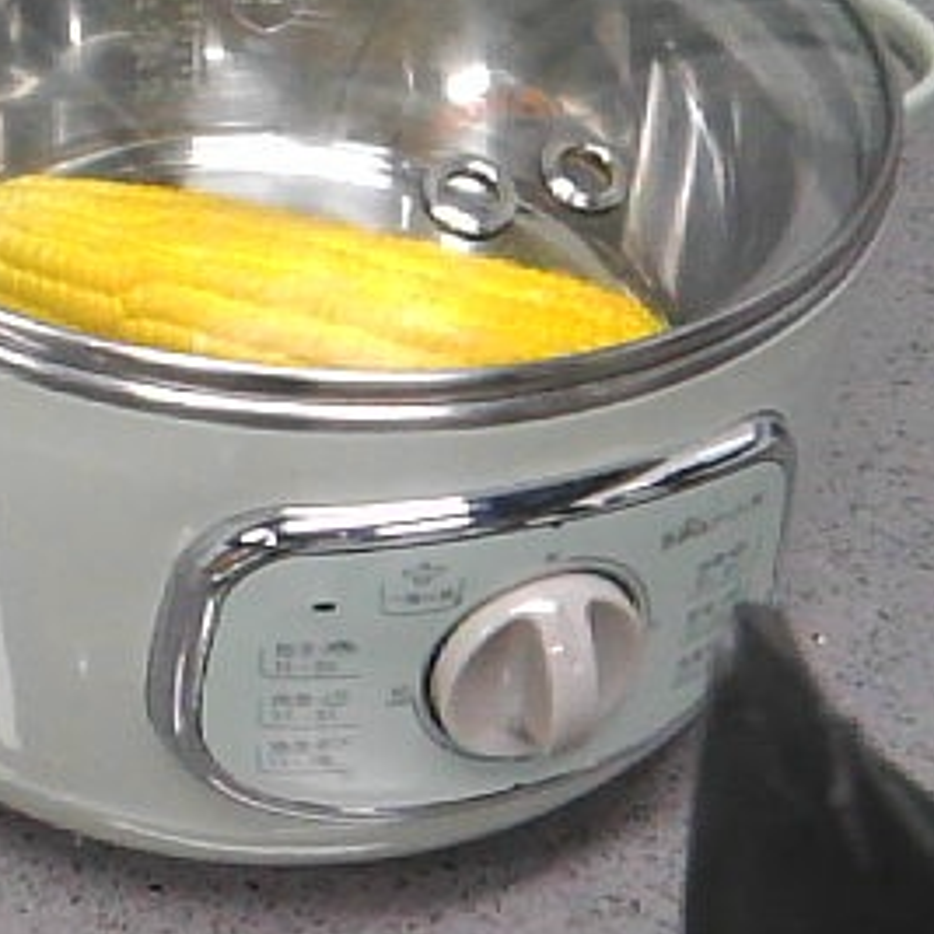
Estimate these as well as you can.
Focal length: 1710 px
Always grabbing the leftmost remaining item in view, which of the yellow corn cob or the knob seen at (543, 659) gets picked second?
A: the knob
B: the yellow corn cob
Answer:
A
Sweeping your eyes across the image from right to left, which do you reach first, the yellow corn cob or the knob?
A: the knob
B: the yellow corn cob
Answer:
A
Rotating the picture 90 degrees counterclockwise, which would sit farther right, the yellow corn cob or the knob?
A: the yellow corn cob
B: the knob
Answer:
B
